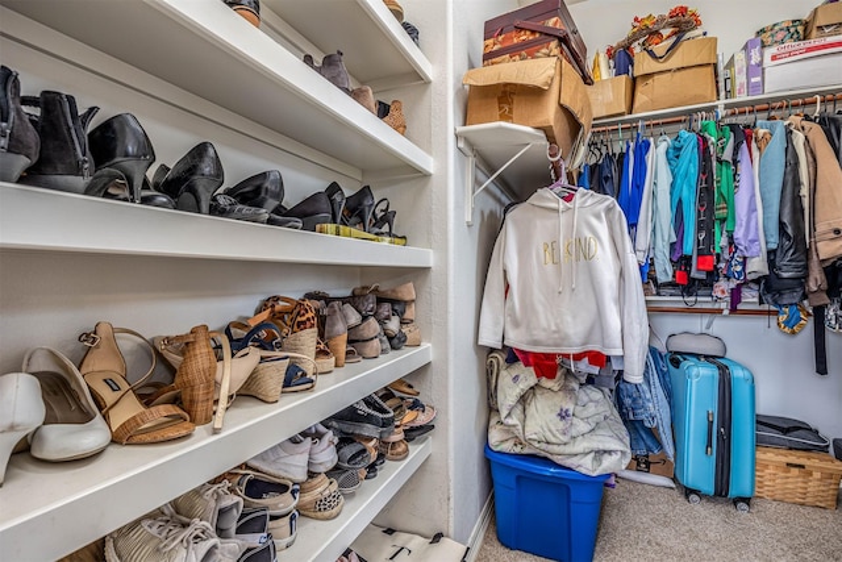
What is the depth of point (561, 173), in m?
1.504
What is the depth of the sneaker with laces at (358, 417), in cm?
102.2
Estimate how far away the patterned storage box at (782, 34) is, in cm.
191.9
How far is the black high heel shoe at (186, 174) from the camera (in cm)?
61.8
